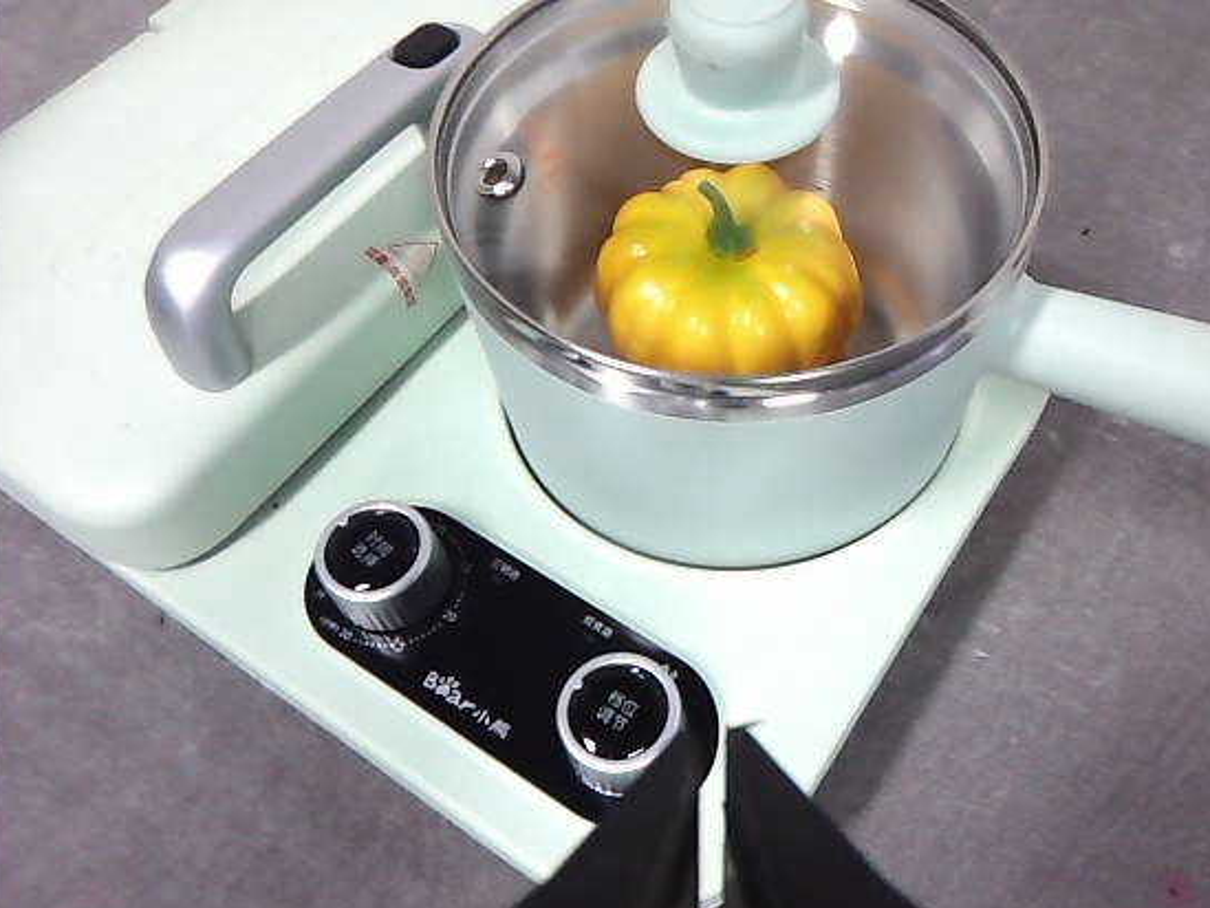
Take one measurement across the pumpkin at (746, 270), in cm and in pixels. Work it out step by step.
Physical size ≈ 7.9 cm
Endpoints: (593, 282), (857, 263)
Apparent size = √((857 - 593)² + (282 - 263)²) = 265 px
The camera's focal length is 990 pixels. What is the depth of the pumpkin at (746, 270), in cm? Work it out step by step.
Depth = focal length × physical size / apparent size = 990 × 7.9 / 265 = 29.5 cm
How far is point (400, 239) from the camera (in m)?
0.32
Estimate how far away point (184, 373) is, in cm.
28.7
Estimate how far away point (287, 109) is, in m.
0.35
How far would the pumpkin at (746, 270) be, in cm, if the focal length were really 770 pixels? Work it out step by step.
Depth = focal length × physical size / apparent size = 770 × 7.9 / 265 = 23.0 cm
